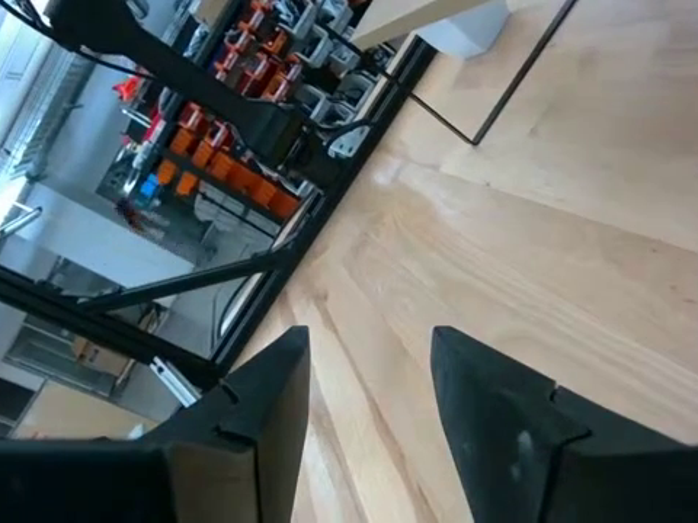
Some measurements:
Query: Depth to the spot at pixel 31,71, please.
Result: 3.95 metres
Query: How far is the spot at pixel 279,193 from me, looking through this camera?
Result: 2.70 metres
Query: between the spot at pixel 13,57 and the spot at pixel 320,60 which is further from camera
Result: the spot at pixel 13,57
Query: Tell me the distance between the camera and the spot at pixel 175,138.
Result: 2.51 metres
